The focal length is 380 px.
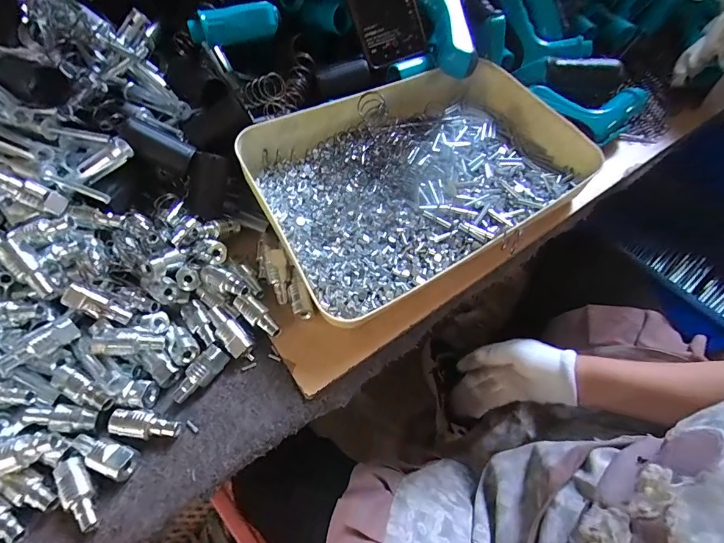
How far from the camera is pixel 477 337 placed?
0.944 metres

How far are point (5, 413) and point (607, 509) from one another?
438mm

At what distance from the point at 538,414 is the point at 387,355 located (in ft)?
1.043

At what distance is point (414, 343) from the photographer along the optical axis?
0.354 m

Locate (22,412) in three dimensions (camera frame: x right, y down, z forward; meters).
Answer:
(-0.267, 0.111, 0.297)

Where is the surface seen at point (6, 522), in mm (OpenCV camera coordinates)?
(-253, 179, 269)

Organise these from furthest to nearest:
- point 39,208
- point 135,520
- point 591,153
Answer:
point 591,153
point 39,208
point 135,520

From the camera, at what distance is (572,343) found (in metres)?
0.503

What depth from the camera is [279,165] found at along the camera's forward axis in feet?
1.312

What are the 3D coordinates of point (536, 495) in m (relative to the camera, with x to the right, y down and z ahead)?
(0.171, 0.220, 0.371)

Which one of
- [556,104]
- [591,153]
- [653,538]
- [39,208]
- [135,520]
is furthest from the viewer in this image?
[556,104]

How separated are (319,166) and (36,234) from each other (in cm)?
25.6

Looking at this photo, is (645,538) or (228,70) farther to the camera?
(228,70)

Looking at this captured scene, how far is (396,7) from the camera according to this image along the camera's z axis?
406 mm

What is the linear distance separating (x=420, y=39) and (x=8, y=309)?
0.473 meters

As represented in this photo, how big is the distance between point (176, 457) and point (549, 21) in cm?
60.5

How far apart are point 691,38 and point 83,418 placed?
2.631ft

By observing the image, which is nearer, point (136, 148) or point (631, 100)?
point (136, 148)

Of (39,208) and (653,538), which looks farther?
(39,208)

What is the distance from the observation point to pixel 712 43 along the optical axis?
17.78 inches

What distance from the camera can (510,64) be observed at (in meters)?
0.477

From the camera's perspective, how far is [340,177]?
1.283 feet

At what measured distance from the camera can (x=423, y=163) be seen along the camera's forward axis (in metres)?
0.376
